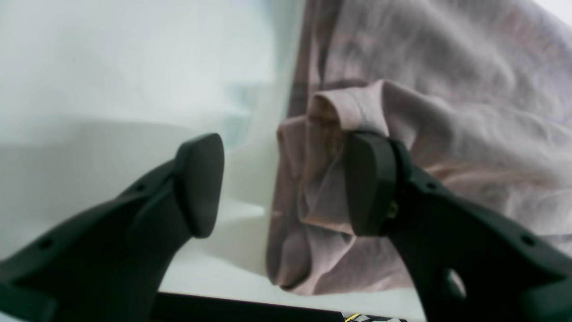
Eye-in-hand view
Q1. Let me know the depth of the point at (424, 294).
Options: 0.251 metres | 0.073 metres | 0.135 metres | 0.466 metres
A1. 0.073 metres

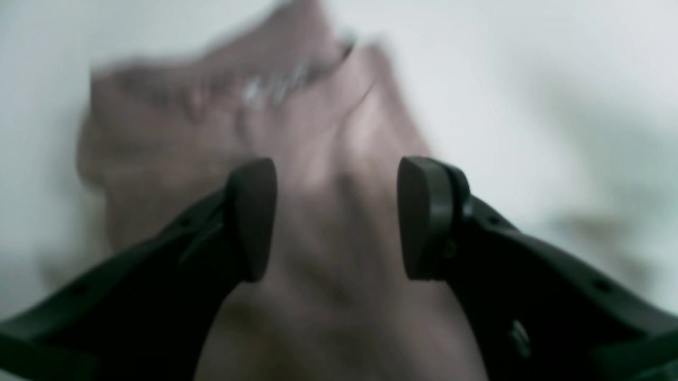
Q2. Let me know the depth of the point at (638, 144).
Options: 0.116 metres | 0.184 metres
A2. 0.184 metres

